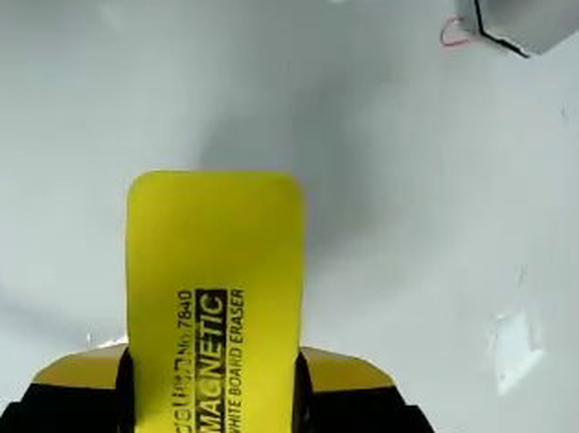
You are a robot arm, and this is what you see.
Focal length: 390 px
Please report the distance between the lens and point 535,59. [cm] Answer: Roughly 23.5 cm.
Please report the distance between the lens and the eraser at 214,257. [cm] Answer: Roughly 9.3 cm.
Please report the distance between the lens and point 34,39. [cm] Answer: Roughly 16.2 cm.
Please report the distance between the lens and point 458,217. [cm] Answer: Roughly 21.2 cm.
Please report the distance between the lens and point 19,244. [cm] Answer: Roughly 16.0 cm.
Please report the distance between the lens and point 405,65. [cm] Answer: Roughly 20.7 cm.
